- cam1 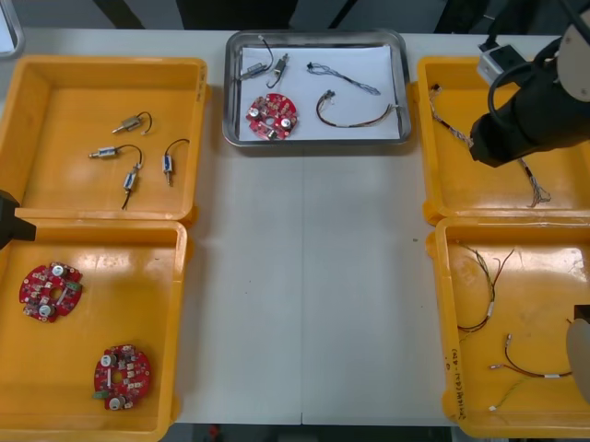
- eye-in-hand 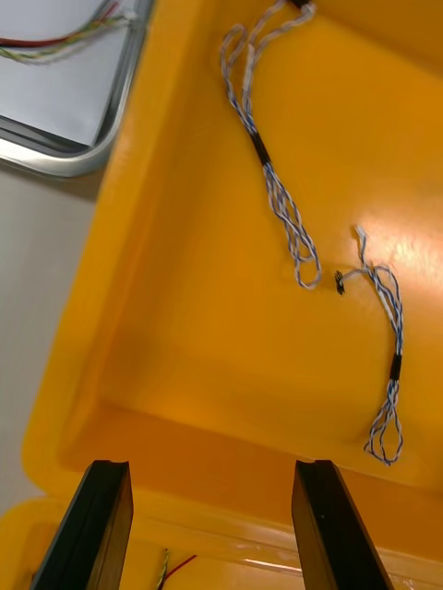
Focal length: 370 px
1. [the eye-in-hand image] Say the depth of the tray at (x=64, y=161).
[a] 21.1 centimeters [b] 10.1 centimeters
[a] 21.1 centimeters
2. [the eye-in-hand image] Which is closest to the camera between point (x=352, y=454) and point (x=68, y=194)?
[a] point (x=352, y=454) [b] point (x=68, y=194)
[b] point (x=68, y=194)
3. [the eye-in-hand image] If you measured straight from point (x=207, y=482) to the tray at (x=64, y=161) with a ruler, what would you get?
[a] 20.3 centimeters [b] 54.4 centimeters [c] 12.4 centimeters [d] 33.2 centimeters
[a] 20.3 centimeters
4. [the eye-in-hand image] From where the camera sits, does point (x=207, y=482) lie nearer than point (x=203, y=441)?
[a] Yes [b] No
[a] Yes
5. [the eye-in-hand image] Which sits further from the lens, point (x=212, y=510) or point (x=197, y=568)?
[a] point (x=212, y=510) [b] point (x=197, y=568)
[b] point (x=197, y=568)
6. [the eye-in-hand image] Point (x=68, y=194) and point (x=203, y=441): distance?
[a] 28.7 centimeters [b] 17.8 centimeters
[b] 17.8 centimeters
